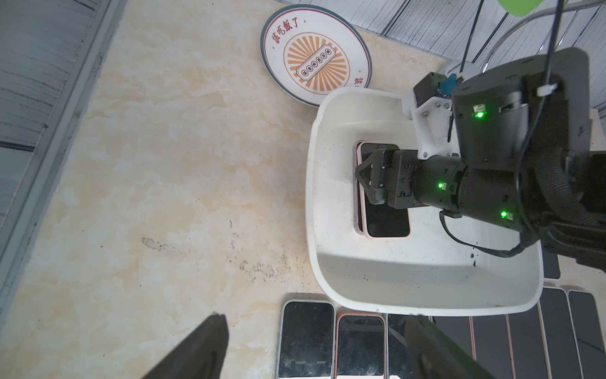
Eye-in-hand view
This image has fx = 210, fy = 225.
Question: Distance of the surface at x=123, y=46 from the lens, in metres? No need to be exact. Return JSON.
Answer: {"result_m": 0.31}

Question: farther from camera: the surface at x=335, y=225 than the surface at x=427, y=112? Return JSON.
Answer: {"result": true}

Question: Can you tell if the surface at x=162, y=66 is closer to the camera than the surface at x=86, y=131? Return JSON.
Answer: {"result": false}

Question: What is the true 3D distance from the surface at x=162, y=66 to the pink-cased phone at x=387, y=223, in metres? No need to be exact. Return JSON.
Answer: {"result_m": 0.41}

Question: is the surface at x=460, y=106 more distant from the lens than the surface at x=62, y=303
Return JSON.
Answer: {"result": false}

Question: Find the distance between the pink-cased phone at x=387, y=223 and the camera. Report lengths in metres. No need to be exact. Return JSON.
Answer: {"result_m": 0.34}

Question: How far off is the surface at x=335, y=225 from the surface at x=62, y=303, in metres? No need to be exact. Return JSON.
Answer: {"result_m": 0.33}

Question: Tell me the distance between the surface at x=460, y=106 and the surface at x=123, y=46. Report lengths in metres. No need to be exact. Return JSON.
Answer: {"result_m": 0.44}

